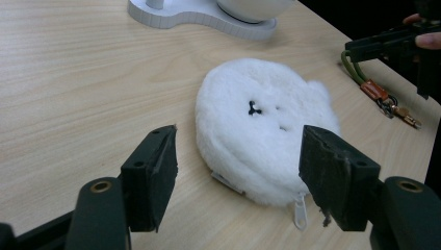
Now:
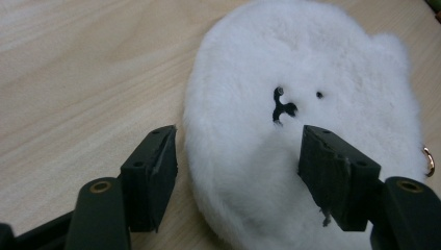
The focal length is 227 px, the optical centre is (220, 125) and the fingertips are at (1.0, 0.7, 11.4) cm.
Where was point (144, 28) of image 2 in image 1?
[171, 68]
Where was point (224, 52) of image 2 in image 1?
[220, 77]
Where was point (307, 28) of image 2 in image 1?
[268, 74]
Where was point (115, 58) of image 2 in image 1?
[154, 80]
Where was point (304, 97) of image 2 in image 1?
[268, 107]
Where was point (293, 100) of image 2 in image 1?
[261, 108]
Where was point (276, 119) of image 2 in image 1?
[251, 114]
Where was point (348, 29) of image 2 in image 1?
[293, 76]
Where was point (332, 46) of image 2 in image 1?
[284, 84]
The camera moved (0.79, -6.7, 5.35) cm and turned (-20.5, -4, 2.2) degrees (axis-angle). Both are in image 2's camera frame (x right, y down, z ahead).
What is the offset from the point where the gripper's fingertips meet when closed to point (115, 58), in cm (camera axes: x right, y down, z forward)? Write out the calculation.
In image 1: (154, 80)
Lens distortion: small
With the camera's turn undone = (154, 80) rotated by (20.5, 4, -2.2) degrees = (159, -10)
Parallax in y = -10 − 58 = -68 px
Pixels from centre = -10 − 125 = -135 px
Depth = (focal length × move down − pixels from centre × move ahead) / parallax = (227 × (-6.7) − (-135) × 5.35) / (-68) = (-1520.9 − (-722.25)) / (-68) = -798.65 / (-68) = 11.7 cm
Right of the camera = (x − centre x) × depth / focal length = (115 − 220) × 11.7 / 227 = -5.4 cm
Down from the camera = (y − centre y) × depth / focal length = (58 − 125) × 11.7 / 227 = -3.5 cm
From the fingertips = (right, down, depth) − fingertips = (-5.4, -3.5, 11.7) − (1.0, 0.7, 11.4) = (-6.4, -4.2, 0.3) cm
If I closed now, would that point be between the fingertips? no
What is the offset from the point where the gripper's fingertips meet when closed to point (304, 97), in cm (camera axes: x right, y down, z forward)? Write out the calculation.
In image 1: (268, 107)
Lens distortion: small
With the camera's turn undone = (268, 107) rotated by (20.5, 4, -2.2) degrees = (288, 15)
Parallax in y = 15 − 97 = -82 px
Pixels from centre = 15 − 125 = -110 px
Depth = (focal length × move down − pixels from centre × move ahead) / parallax = (227 × (-6.7) − (-110) × 5.35) / (-82) = (-1520.9 − (-588.5)) / (-82) = -932.4 / (-82) = 11.4 cm
Right of the camera = (x − centre x) × depth / focal length = (304 − 220) × 11.4 / 227 = 4.2 cm
Down from the camera = (y − centre y) × depth / focal length = (97 − 125) × 11.4 / 227 = -1.4 cm
From the fingertips = (right, down, depth) − fingertips = (4.2, -1.4, 11.4) − (1.0, 0.7, 11.4) = (3.2, -2.1, 0.0) cm
If I closed now, would that point be between the fingertips? no
